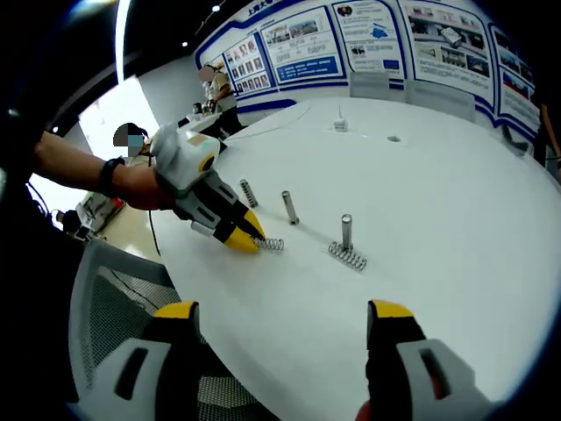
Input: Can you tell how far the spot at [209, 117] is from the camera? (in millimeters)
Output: 1856
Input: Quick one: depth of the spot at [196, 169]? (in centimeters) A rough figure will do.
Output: 19
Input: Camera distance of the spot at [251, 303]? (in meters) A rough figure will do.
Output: 0.21
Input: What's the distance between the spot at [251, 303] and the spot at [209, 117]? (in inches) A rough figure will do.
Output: 89
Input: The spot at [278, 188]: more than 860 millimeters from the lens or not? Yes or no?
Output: no
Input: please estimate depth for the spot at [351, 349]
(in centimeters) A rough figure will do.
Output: 14
